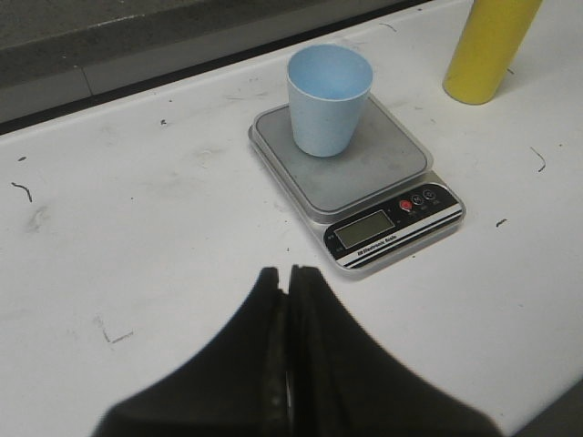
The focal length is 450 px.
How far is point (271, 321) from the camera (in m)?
0.09
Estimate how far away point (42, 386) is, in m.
0.34
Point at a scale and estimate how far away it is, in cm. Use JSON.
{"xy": [373, 202], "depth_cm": 42.4}
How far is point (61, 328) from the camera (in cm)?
36.2
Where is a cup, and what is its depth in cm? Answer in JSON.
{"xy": [329, 75], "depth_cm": 42.3}
